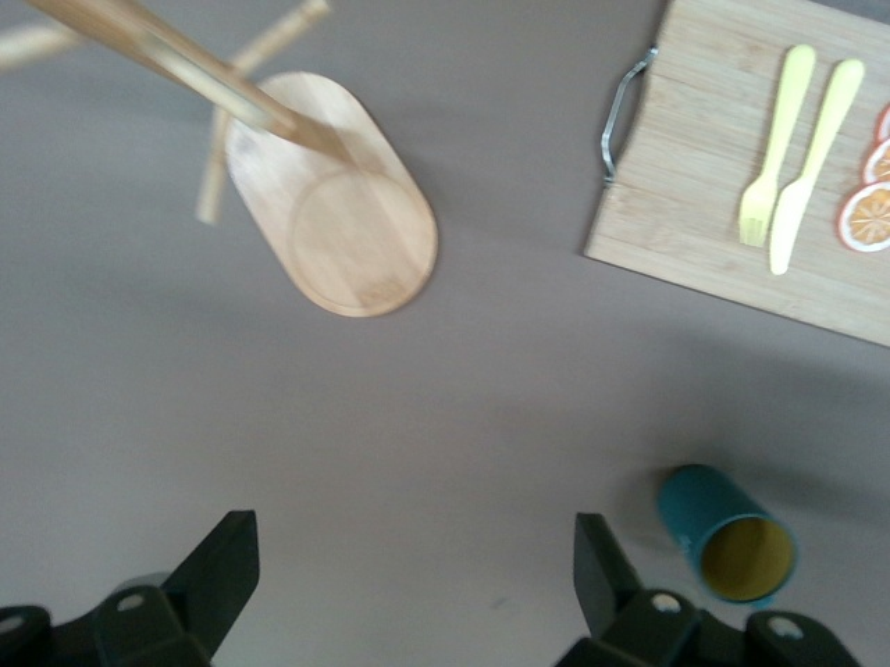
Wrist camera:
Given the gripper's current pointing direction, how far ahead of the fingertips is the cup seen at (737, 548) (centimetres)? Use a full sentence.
For the fingertips to be even with the cup seen at (737, 548), the arm must advance 29.9 cm.
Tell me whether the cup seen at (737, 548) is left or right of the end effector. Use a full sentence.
To center on the cup seen at (737, 548), the arm must translate right.
